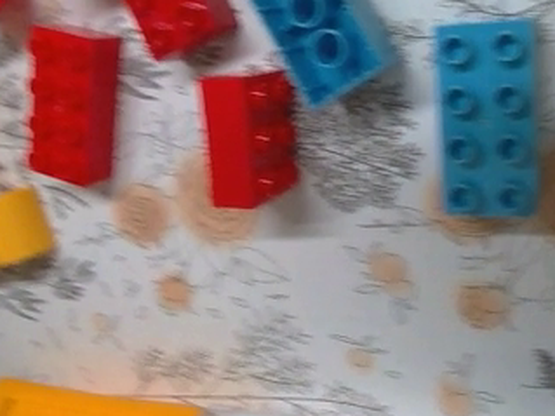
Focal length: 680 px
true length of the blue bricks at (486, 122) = 63 mm.
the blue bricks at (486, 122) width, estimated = 31 mm.
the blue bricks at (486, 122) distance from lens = 218 mm.
